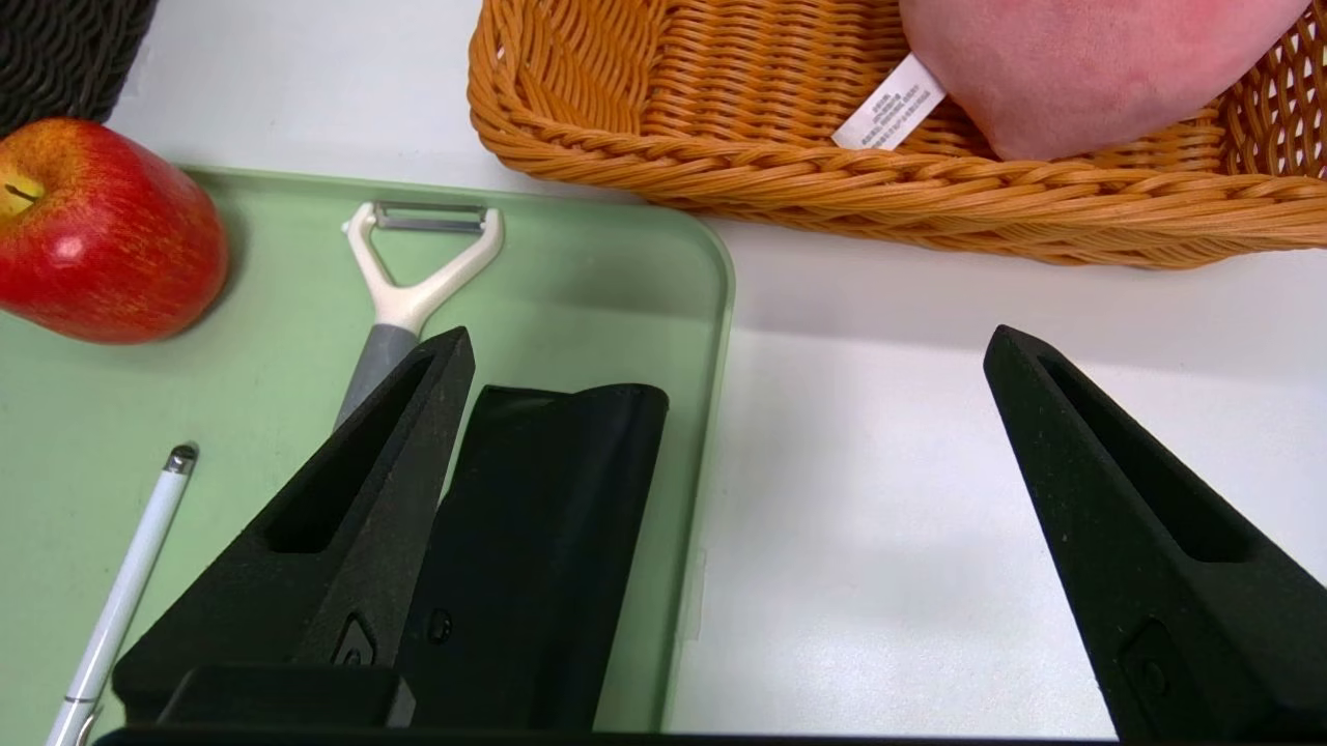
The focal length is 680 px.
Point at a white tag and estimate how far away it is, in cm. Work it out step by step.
Pixel: (890, 101)
Edge pixels: (870, 95), (910, 132)
Size in pixels = √((910 − 870)² + (132 − 95)²) = 54 px
True size ≈ 2.1 cm
Depth = focal length × true size ÷ size in pixels = 680 × 2.1 ÷ 54 = 26.4 cm
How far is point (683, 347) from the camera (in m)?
0.270
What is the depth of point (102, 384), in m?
0.284
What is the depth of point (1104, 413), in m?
0.099
